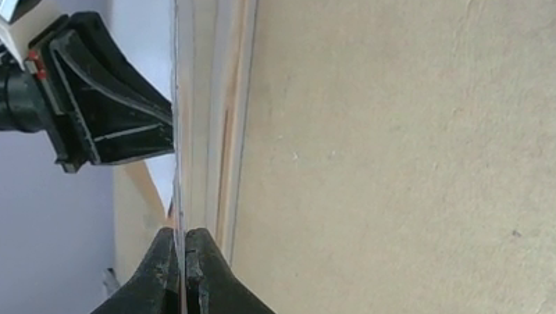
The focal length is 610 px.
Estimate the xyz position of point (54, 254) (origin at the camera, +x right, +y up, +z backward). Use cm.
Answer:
(-31.3, -13.8, -81.1)

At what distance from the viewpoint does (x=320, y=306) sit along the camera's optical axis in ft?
1.116

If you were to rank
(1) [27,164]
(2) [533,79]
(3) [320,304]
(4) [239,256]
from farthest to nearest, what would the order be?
(1) [27,164] > (4) [239,256] > (3) [320,304] > (2) [533,79]

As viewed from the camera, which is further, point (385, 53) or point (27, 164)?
point (27, 164)

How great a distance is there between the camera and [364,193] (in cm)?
29.8

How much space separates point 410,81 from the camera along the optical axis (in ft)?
0.874

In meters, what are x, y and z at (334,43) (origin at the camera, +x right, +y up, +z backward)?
(0.027, 0.057, -0.314)

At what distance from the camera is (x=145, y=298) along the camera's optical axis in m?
0.094

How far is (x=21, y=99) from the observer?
0.410 metres

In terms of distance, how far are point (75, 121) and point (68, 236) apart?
1.497ft

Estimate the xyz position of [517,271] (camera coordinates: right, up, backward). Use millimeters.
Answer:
(83, -40, -223)

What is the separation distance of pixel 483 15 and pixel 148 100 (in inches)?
9.77

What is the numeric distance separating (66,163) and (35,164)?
40.6 centimetres

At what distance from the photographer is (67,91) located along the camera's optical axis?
15.54 inches

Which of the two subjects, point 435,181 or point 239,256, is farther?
point 239,256

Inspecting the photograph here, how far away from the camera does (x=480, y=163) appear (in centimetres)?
23.5

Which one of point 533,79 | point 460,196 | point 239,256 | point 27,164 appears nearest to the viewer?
point 533,79

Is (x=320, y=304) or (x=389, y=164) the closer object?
(x=389, y=164)

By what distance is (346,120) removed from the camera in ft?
1.014

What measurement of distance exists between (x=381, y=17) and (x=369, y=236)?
0.102 meters

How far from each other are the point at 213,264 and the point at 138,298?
2.2 centimetres

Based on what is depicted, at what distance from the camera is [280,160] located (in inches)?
14.58

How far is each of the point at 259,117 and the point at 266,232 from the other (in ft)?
0.245
